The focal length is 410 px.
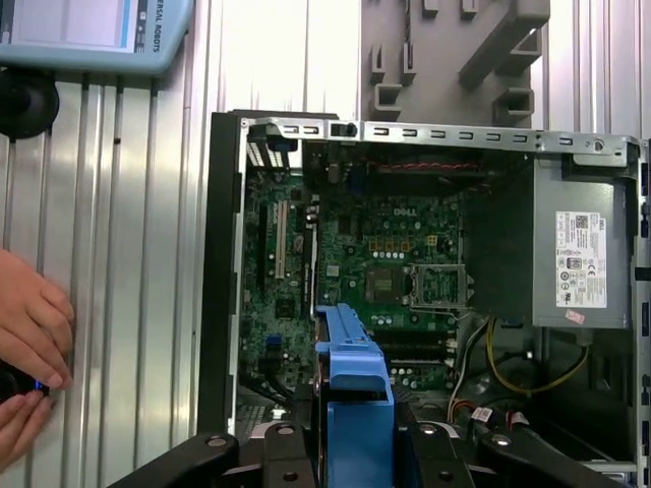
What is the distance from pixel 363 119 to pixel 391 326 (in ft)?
0.81

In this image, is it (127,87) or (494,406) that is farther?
(127,87)

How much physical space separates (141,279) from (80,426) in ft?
0.59

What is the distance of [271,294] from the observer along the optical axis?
0.45 metres

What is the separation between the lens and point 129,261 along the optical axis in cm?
46.6

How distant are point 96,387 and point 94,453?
0.07m

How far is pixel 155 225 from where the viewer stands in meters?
0.47

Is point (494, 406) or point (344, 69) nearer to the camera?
point (494, 406)

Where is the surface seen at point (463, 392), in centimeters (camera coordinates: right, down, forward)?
(16.1, 16.6, 46.2)

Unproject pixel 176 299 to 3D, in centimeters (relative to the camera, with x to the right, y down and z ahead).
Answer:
(-17.0, 5.9, 46.6)

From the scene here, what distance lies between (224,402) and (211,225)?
130 millimetres

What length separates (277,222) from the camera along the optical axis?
1.479 ft

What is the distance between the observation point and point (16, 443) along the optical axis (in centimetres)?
40.9

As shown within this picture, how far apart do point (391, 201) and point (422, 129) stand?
0.16 metres

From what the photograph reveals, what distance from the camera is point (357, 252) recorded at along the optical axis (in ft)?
1.51

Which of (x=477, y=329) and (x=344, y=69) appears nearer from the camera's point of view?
(x=477, y=329)

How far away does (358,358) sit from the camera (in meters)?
0.14

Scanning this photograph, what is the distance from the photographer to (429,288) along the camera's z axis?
1.506 feet

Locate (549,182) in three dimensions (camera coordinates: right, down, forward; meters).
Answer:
(0.185, -0.054, 0.328)

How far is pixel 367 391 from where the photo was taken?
13.1cm

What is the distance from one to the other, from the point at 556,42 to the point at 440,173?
33.5cm
